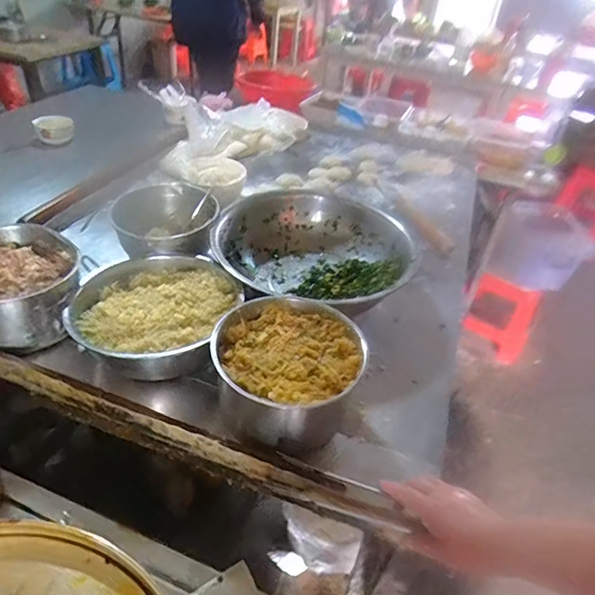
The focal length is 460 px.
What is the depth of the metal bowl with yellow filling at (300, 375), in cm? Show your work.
Opposite edges: (289, 295), (289, 454)
Actual size ~ 23.2 cm
Apparent size = 454 - 295 = 159 px
Depth = focal length * actual size / apparent size = 460 * 23.2 / 159 = 67.1 cm
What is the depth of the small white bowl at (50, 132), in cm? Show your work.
Opposite edges: (33, 129), (75, 129)
Actual size ~ 12.2 cm
Apparent size = 75 - 33 = 42 px
Depth = focal length * actual size / apparent size = 460 * 12.2 / 42 = 133.6 cm
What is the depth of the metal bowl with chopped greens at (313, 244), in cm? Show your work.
Opposite edges: (215, 224), (415, 270)
Actual size ~ 41.0 cm
Apparent size = sqrt((415 - 215)**2 + (270 - 224)**2) = 205 px
Depth = focal length * actual size / apparent size = 460 * 41.0 / 205 = 92.0 cm
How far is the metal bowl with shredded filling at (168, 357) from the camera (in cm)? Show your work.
Opposite edges: (71, 300), (243, 300)
Actual size ~ 28.4 cm
Apparent size = 243 - 71 = 172 px
Depth = focal length * actual size / apparent size = 460 * 28.4 / 172 = 76.0 cm
